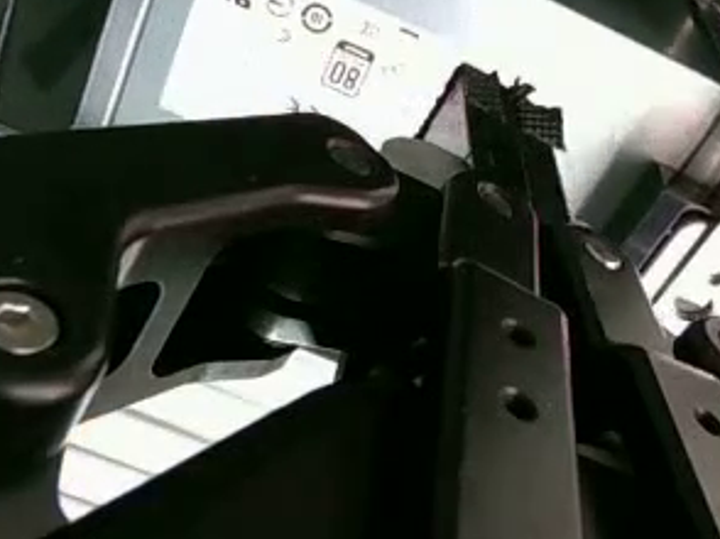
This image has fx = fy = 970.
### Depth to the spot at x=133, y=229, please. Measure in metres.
About 0.088 metres

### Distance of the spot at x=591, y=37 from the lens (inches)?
About 7.8 inches

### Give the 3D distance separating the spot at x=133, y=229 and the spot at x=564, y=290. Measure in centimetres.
About 5.4 centimetres

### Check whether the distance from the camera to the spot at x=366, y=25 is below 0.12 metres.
No

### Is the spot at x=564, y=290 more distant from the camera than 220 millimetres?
No

